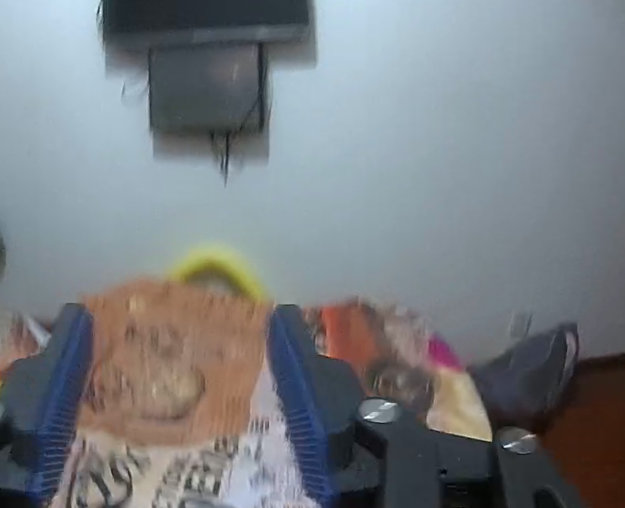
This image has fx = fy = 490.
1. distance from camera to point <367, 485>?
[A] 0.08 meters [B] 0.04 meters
A
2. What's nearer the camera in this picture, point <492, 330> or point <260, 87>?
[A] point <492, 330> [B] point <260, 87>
B
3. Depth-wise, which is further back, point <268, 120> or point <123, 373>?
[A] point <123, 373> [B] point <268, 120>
B
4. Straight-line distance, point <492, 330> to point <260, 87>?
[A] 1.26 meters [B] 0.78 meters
A
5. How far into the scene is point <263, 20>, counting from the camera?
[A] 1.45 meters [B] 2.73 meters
A
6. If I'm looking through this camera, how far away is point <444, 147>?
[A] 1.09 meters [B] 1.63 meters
B
